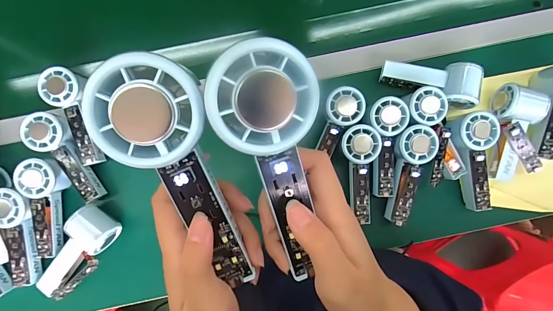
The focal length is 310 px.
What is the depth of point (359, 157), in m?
0.47
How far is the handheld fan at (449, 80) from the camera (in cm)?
49.7
